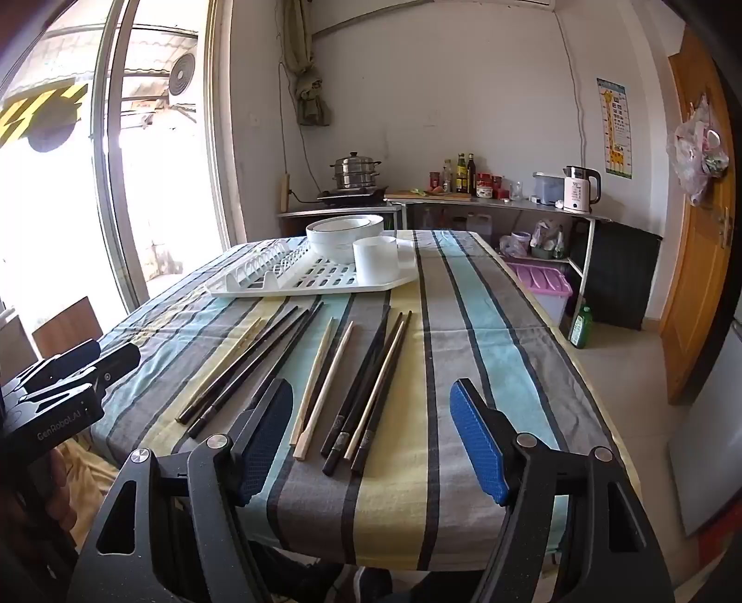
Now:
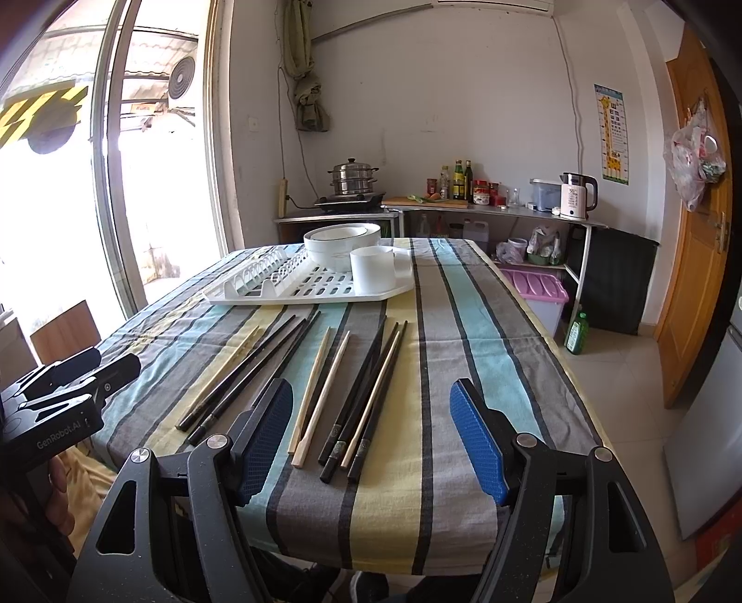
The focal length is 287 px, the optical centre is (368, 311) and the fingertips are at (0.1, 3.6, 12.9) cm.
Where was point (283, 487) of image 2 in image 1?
[284, 480]
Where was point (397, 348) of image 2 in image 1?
[401, 338]
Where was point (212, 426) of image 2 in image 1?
[212, 418]
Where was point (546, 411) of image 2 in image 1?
[554, 402]
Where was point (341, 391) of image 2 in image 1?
[344, 382]
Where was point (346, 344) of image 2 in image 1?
[349, 335]
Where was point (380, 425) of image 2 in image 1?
[384, 416]
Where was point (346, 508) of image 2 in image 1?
[349, 501]
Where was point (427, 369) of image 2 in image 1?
[432, 359]
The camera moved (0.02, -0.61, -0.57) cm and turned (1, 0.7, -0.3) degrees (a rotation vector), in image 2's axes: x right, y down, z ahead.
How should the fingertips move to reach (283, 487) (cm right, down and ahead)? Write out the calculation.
In image 1: (284, 480)
Lens distortion: too large to triangulate
Depth by eye ≈ 17.1 cm
Right of the camera ≈ -6.2 cm
Down from the camera ≈ 12.7 cm
Offset = (right, down, depth) - fingertips = (-6.2, 12.7, 17.1) - (0.1, 3.6, 12.9) = (-6.3, 9.1, 4.2) cm
Is that point where the fingertips would close? no
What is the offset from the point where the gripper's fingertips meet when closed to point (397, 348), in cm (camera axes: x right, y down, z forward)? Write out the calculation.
In image 1: (401, 338)
Lens distortion: small
With the camera's turn undone = (401, 338) rotated by (-1, -0.7, 0.3) degrees = (397, 343)
Disparity in y = 343 - 348 = -5 px, too small to triangulate
Depth by eye ≈ 32.5 cm
Right of the camera = (x - centre x) × depth / focal length = (397 - 368) × 32.5 / 287 = 3.3 cm
Down from the camera = (y - centre y) × depth / focal length = (348 - 311) × 32.5 / 287 = 4.2 cm
Offset = (right, down, depth) - fingertips = (3.3, 4.2, 32.5) - (0.1, 3.6, 12.9) = (3.2, 0.6, 19.6) cm
Is that point where the fingertips would close? no
